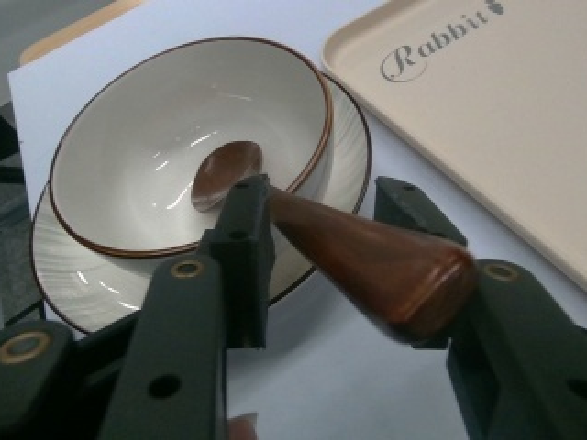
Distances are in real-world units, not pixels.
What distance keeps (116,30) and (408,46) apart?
287mm

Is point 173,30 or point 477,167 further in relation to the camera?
point 173,30

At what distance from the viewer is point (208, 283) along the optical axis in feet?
0.238

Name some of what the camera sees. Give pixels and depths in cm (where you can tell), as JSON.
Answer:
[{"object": "cream bowl", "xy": [145, 138], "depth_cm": 20.1}, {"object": "brown wooden spoon", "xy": [347, 248]}]

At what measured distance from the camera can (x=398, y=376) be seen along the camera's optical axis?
0.514 feet

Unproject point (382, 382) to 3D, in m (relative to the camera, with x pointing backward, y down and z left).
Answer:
(-0.157, 0.064, -0.035)

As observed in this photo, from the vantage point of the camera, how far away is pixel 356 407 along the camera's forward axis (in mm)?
154

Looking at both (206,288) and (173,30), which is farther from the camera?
(173,30)

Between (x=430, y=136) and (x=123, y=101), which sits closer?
(x=123, y=101)

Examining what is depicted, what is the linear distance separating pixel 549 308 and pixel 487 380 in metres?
0.016

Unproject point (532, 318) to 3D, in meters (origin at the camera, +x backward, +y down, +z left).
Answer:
(-0.063, 0.016, -0.038)

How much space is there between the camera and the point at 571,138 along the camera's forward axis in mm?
198

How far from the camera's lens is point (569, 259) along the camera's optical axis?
0.521ft

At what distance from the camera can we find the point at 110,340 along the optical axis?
73mm

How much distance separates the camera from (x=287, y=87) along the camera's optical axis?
17.9 cm

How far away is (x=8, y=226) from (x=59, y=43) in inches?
43.66

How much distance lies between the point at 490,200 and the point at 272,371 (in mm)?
124

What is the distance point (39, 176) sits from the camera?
11.23 inches
